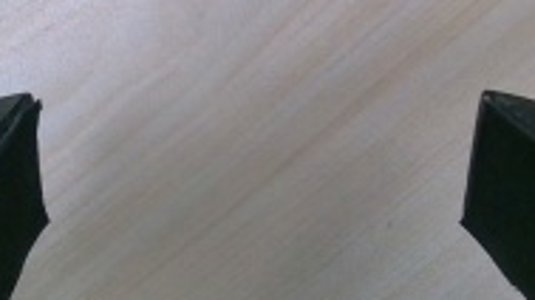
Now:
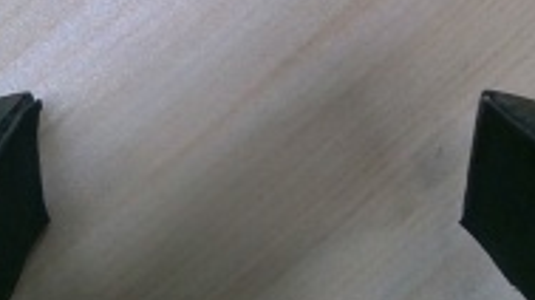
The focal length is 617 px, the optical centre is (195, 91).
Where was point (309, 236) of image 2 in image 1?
[298, 281]
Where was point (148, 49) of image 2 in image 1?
[192, 156]
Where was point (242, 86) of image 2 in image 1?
[255, 180]
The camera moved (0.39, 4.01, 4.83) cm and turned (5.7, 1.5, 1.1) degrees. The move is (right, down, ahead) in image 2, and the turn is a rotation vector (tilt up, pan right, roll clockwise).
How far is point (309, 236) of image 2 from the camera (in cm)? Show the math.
In image 1: (298, 281)
Lens distortion: small
With the camera's turn undone = (298, 281) rotated by (-5.7, -1.5, -1.1) degrees = (289, 348)
Parallax in y = 348 - 236 = 112 px
Pixels from centre = 348 - 91 = 257 px
Depth = (focal length * move down - pixels from centre * move ahead) / parallax = (617 * 4.01 - 257 * 4.83) / 112 = (2474.17 - 1241.31) / 112 = 1232.86 / 112 = 11.0 cm
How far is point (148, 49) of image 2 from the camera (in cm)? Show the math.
In image 1: (192, 156)
Lens distortion: small
With the camera's turn undone = (192, 156) rotated by (-5.7, -1.5, -1.1) degrees = (178, 219)
Parallax in y = 219 - 49 = 170 px
Pixels from centre = 219 - 91 = 128 px
Depth = (focal length * move down - pixels from centre * move ahead) / parallax = (617 * 4.01 - 128 * 4.83) / 170 = (2474.17 - 618.24) / 170 = 1855.93 / 170 = 10.9 cm
